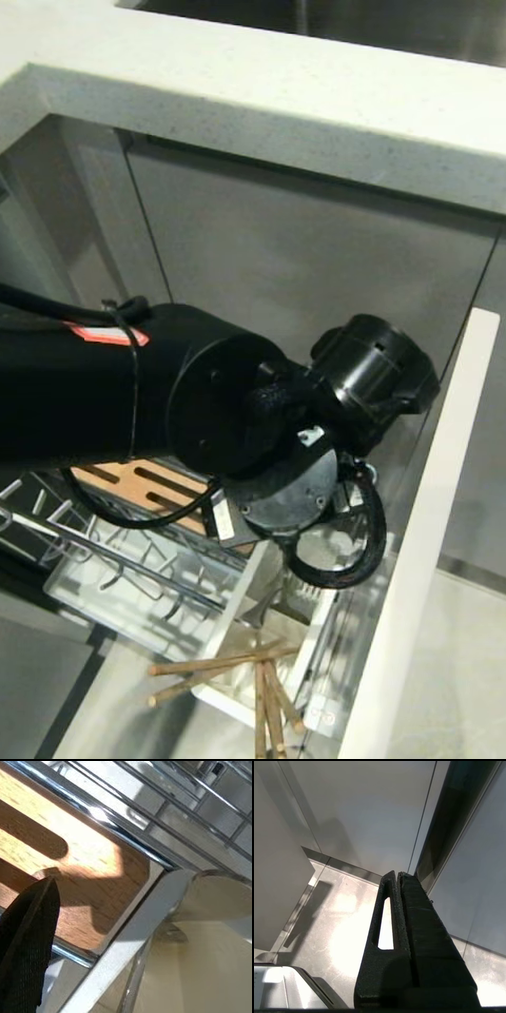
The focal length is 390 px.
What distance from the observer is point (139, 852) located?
14.1 cm

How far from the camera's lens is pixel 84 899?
0.15m

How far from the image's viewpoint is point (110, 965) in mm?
156

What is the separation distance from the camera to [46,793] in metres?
0.14

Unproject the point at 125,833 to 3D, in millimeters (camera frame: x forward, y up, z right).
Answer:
(140, 19, 0)

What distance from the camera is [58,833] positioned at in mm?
143

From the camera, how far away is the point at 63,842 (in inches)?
5.69

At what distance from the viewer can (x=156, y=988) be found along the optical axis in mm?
215

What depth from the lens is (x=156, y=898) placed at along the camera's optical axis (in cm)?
14.2

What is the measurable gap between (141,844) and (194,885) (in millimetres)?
24

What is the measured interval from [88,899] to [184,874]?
0.125 ft

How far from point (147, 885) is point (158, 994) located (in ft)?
0.29

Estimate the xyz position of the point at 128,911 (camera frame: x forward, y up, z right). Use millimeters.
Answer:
(149, -9, 1)

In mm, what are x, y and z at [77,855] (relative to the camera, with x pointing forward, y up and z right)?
(145, 11, -17)

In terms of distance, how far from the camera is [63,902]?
15.0 centimetres
